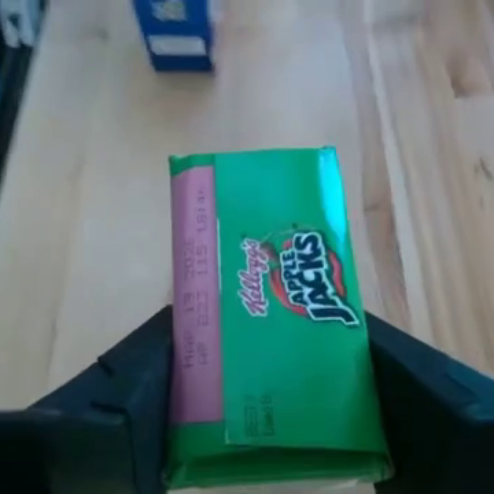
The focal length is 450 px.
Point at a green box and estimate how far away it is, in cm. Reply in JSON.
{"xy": [273, 309], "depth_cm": 8.4}
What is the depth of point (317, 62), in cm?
28.0
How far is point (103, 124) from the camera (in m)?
0.280
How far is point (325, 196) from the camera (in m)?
0.095
